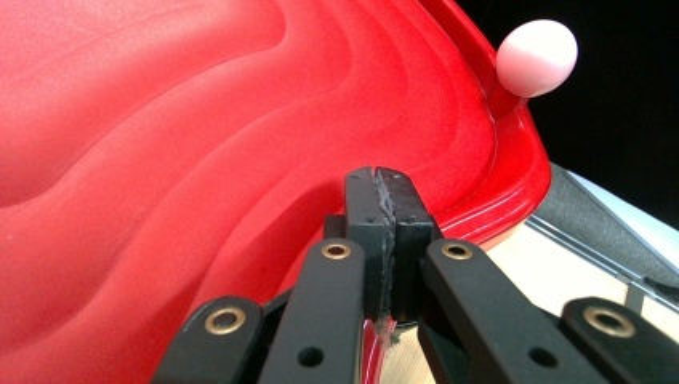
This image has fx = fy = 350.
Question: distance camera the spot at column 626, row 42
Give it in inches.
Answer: 24.6

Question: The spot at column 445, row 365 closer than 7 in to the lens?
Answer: yes

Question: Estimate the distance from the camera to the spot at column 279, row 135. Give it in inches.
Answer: 6.0

